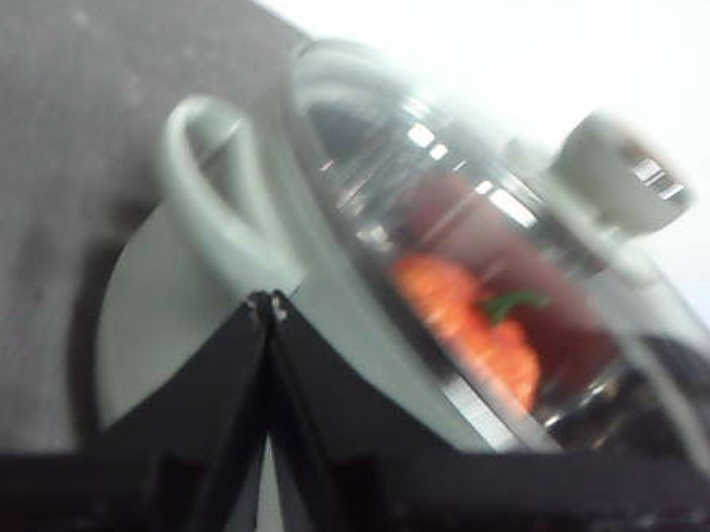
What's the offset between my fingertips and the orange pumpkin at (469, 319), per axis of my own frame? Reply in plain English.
0.086 m to the right, 0.095 m down and 0.149 m forward, relative to the hand.
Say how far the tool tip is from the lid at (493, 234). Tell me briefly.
Around 0.229 m, I'd say.
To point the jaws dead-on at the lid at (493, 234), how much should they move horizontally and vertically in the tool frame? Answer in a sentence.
Move the gripper 0.106 m to the right and 0.074 m down.
